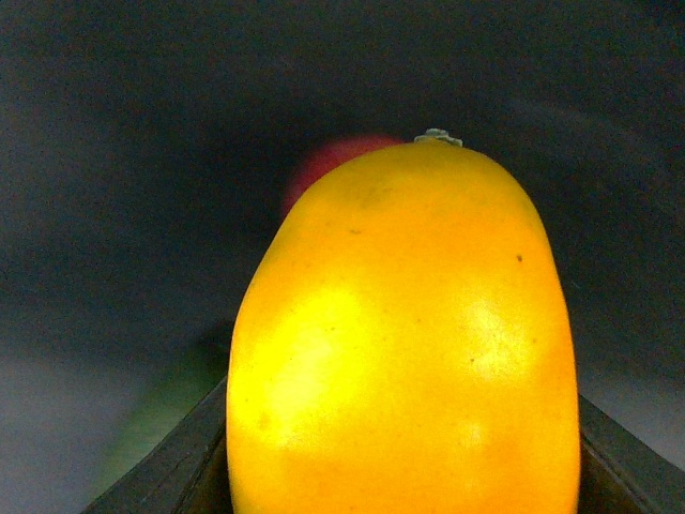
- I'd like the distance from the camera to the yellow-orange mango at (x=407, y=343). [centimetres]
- 6.3cm
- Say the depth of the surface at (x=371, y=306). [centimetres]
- 6.4cm
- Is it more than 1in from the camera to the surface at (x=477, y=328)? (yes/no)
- yes
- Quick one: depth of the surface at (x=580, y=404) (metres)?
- 0.076m
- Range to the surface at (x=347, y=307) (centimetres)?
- 6.4cm
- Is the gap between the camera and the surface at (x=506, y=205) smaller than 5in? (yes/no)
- yes
